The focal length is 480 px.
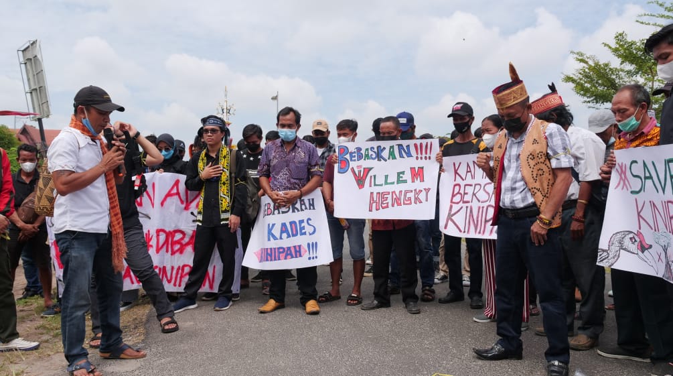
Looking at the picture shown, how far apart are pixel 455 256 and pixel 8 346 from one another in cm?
451

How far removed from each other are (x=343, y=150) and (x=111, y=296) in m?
2.99

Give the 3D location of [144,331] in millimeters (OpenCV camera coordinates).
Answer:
(-1878, 1406, 4711)

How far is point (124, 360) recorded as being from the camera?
13.0ft

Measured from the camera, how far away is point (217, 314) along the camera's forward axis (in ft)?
17.3

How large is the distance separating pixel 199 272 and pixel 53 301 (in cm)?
204

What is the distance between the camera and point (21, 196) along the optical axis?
596 cm

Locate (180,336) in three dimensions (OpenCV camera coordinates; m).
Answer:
(-1.46, 1.39, 4.50)

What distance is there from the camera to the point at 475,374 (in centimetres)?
346

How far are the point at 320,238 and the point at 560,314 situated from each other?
2806 millimetres

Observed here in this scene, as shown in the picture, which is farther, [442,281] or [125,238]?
[442,281]

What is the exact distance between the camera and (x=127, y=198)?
15.6 ft

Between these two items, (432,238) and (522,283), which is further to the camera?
(432,238)

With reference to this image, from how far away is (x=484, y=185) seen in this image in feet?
17.9

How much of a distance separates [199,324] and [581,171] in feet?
12.8

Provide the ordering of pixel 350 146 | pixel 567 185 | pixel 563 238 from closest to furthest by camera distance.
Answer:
1. pixel 567 185
2. pixel 563 238
3. pixel 350 146

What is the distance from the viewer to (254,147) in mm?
7035

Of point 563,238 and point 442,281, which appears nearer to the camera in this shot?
point 563,238

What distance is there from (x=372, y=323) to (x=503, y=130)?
7.37 ft

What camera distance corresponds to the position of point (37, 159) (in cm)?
624

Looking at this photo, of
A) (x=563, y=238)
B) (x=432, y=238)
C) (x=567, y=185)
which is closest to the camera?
(x=567, y=185)

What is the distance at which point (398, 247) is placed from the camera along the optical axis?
17.6 feet

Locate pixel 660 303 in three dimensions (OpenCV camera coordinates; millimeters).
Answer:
(2384, 847, 3533)
